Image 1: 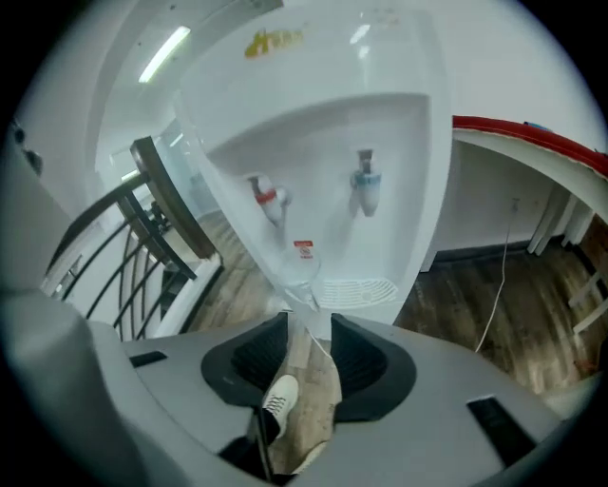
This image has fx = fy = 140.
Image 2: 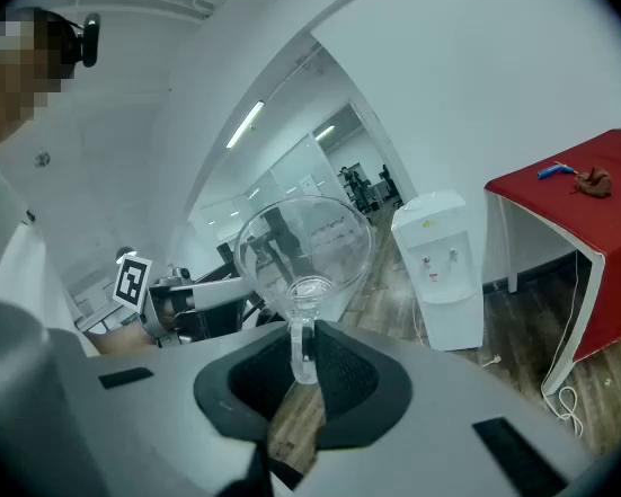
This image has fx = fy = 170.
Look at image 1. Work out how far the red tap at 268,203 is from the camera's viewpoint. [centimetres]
15.2

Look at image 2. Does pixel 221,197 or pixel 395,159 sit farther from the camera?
pixel 221,197

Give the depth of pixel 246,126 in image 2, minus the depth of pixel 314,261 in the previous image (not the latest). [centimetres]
215.7

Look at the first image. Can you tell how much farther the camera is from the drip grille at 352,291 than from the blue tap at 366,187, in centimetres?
12.7

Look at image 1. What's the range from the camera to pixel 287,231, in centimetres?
22.8

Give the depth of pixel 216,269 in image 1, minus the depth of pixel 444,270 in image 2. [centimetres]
57.7

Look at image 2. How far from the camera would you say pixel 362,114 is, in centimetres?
218.4

